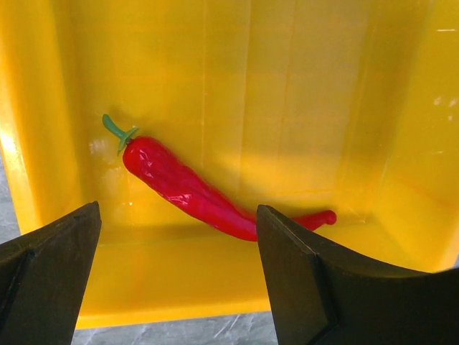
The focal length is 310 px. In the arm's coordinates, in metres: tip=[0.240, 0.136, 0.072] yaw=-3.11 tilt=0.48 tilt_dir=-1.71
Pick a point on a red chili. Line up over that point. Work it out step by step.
Red chili: at (152, 163)
Where the gripper would land: (175, 178)
Offset right in the picture ≈ -0.013 m
Offset up in the picture ≈ 0.008 m
Picture right, in the arm's axes = (cos(yaw), sin(yaw)) = (cos(-3.11), sin(-3.11)) = (-1.000, -0.032)
Picture up, in the arm's axes = (-sin(yaw), cos(yaw)) = (0.032, -1.000)
Move = offset right × picture right + offset up × picture up = -0.013 × (-1.000, -0.032) + 0.008 × (0.032, -1.000) = (0.013, -0.008) m
Target = tip + move = (0.240, 0.136) + (0.013, -0.008) = (0.253, 0.128) m
Distance to move = √(0.013² + (-0.008)²) = 0.015 m
Already lined up (within 0.02 m)? 0.015 < 0.02, so yes
